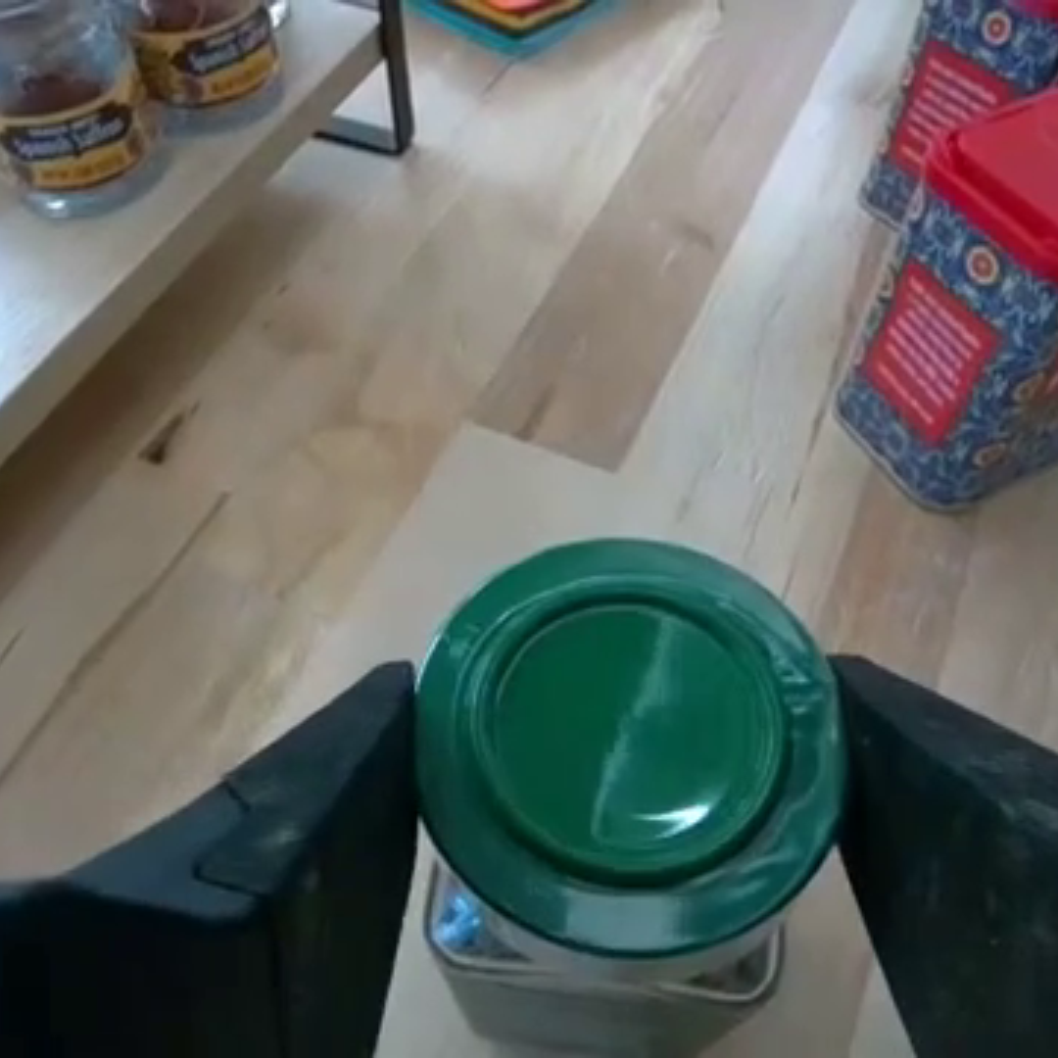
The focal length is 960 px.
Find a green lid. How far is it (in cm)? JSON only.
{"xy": [627, 721], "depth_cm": 9.5}
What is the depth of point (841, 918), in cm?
18.6
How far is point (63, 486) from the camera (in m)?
0.246
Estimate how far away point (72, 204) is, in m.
0.234
